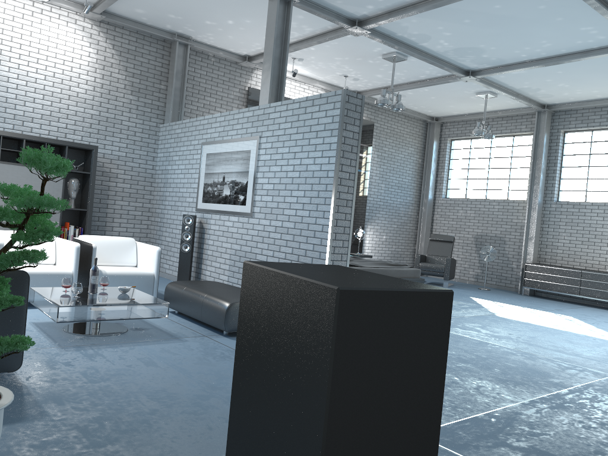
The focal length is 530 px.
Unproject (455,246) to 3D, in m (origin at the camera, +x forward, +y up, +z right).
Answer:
(12.78, -0.44, 3.67)

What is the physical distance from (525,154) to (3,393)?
38.1 ft

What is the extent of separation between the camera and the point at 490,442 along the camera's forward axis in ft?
9.42

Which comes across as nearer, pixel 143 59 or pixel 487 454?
pixel 487 454

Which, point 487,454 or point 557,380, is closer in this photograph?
point 487,454

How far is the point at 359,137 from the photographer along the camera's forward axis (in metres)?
5.61

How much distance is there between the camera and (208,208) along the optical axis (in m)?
7.41

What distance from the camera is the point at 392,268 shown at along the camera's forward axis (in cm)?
927

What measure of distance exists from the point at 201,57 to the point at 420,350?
373 inches

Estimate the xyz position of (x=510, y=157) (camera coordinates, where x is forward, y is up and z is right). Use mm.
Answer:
(12005, 1618, 4718)

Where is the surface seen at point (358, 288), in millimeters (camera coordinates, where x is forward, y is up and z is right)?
(532, -61, 55)

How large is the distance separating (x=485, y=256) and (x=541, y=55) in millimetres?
5224

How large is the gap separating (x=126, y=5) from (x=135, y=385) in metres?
6.30

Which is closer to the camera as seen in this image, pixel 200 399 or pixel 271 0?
pixel 200 399

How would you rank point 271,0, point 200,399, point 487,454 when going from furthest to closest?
point 271,0 > point 200,399 > point 487,454

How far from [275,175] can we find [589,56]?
5.08m

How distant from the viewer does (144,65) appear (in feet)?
28.4

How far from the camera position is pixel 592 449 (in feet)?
9.53

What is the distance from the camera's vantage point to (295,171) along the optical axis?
5969 mm

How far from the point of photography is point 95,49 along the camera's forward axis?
8.15 metres

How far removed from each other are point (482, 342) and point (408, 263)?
7770 millimetres

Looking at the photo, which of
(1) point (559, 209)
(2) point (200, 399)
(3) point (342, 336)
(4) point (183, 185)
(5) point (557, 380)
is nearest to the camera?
(3) point (342, 336)

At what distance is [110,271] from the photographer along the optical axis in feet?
18.5
